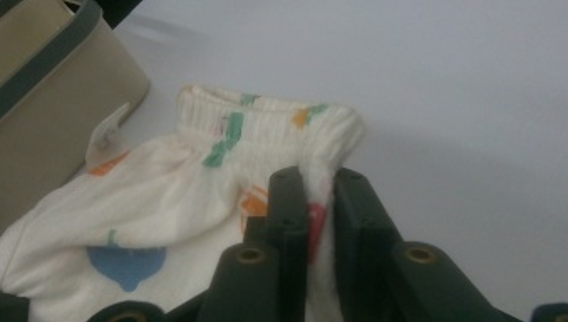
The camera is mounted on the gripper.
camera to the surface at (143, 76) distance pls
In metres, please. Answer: The depth is 0.338 metres.
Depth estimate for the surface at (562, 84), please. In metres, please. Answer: Roughly 0.198 metres.
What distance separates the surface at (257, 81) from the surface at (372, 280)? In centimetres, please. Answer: About 24.1 centimetres, straight-line.
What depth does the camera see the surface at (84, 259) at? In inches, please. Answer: Roughly 5.0 inches from the viewpoint.
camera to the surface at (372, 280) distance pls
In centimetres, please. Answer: Approximately 7.4 centimetres.
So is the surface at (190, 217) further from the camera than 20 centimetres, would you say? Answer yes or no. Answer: No.
